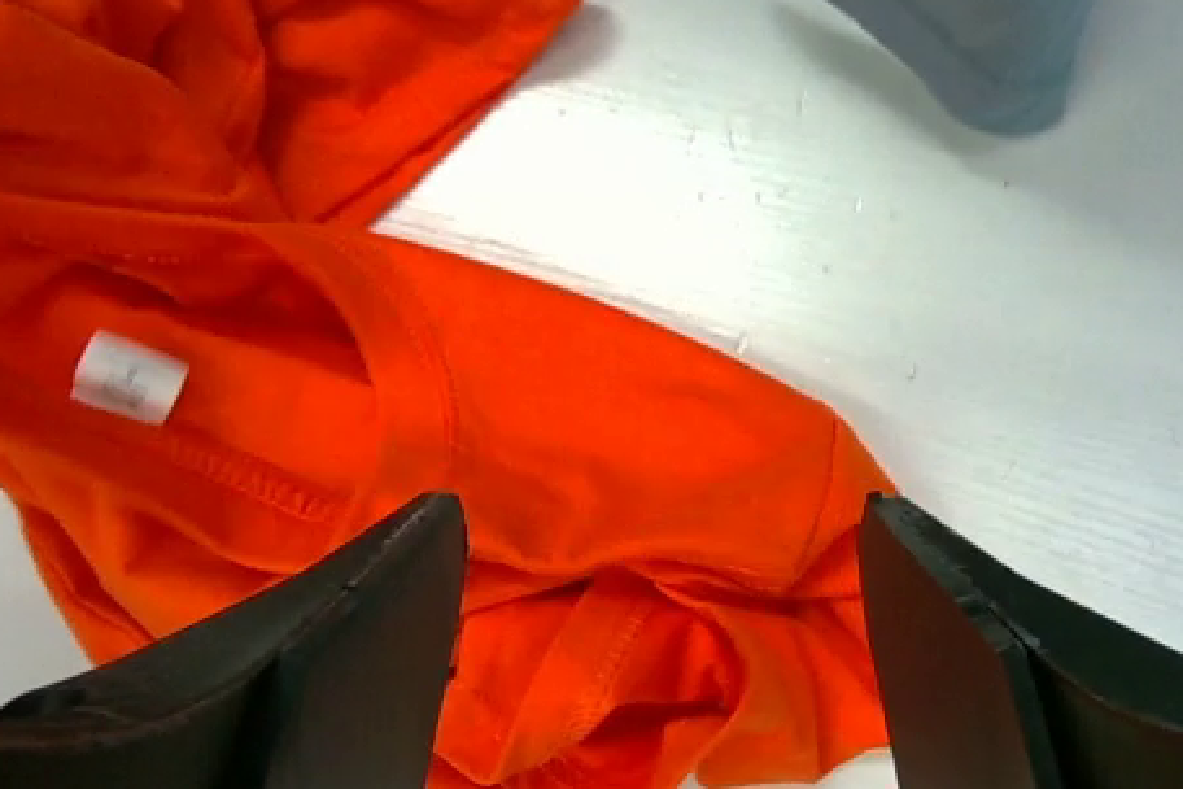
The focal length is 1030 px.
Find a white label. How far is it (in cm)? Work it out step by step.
Location: (128, 380)
Endpoints: (79, 362), (176, 399)
Span in pixels = sqrt((176 - 79)**2 + (399 - 362)**2) = 104 px
Physical span ~ 2.7 cm
Distance from the camera = focal length * physical span / span in pixels = 1030 * 2.7 / 104 = 26.7 cm
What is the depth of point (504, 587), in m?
0.284
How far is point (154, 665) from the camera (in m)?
0.085
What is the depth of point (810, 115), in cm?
33.6
